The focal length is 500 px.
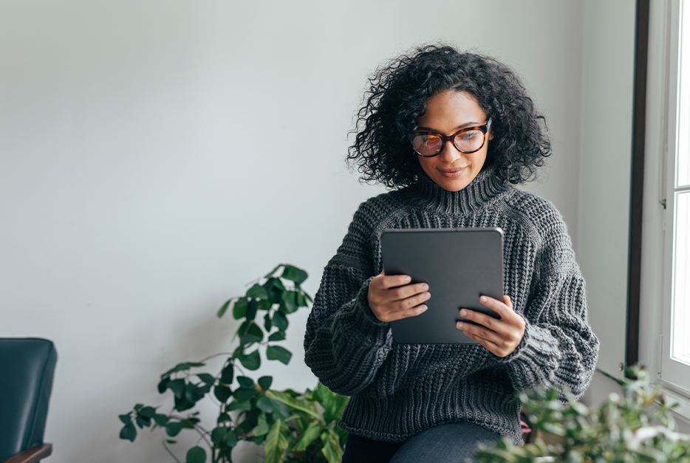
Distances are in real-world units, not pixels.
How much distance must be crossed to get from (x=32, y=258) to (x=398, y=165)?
1.56 metres

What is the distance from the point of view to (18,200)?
74.5 inches

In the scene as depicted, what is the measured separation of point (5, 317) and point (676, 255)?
7.53ft

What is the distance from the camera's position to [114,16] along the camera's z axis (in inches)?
75.1

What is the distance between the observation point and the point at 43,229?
191cm

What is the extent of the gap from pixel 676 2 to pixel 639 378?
4.59 feet

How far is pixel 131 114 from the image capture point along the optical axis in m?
1.92

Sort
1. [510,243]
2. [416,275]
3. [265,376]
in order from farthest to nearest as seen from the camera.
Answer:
[265,376]
[510,243]
[416,275]

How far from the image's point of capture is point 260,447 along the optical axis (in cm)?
201

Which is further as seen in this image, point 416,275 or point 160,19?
point 160,19

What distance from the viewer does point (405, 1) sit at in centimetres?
195

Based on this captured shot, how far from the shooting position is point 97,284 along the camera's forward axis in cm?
192

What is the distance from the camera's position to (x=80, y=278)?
1.92 meters

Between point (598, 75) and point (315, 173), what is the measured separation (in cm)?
110

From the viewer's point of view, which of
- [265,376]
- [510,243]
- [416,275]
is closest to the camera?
[416,275]

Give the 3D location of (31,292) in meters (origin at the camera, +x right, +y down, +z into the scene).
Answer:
(-1.20, 0.24, 1.91)

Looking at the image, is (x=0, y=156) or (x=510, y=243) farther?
(x=0, y=156)

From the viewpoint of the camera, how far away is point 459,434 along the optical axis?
2.92ft

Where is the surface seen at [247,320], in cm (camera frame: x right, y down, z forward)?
(-35, 32, 177)

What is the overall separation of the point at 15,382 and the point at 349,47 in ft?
5.22

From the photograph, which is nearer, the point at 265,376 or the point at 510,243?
the point at 510,243

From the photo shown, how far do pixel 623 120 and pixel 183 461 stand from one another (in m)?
2.04

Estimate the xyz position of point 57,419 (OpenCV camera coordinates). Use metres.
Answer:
(-1.12, 0.73, 1.93)
